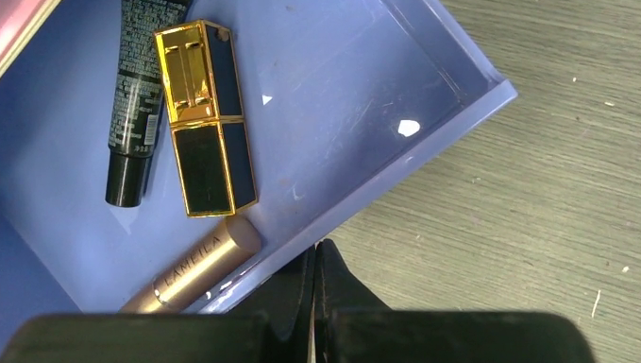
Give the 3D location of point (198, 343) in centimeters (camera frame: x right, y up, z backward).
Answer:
(-1.0, -1.3, -3.3)

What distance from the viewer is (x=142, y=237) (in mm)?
197

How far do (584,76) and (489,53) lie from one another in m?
0.050

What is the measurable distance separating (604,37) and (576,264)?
0.122 metres

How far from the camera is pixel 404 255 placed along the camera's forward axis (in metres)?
0.253

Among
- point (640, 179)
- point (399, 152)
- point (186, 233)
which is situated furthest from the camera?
point (640, 179)

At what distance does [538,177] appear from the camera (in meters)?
0.227

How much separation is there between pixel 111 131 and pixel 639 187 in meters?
0.264

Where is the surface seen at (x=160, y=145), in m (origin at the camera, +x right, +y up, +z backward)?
(-0.073, 0.017, -0.188)

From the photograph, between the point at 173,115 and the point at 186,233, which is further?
the point at 186,233

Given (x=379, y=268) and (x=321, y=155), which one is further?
(x=379, y=268)

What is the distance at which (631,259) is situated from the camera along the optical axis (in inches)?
8.68

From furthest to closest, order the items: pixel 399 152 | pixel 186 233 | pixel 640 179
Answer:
pixel 640 179 → pixel 186 233 → pixel 399 152

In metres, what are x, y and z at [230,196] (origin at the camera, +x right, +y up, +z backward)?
(-0.035, -0.006, -0.160)

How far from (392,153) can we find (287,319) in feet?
0.331

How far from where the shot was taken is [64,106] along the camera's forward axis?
199mm

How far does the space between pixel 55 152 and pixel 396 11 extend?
0.175m

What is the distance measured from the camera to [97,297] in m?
0.205

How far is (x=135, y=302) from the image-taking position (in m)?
0.183

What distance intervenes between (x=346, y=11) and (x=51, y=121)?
0.503ft

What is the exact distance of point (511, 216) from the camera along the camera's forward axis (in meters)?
0.234

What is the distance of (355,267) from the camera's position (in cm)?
26.2

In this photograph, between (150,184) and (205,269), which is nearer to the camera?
(205,269)
